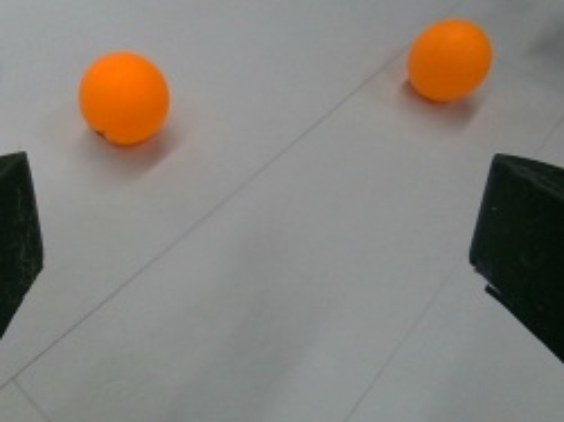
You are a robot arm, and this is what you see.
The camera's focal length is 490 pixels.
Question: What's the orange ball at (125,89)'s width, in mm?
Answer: 38 millimetres.

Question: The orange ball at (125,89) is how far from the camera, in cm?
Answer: 21 centimetres.

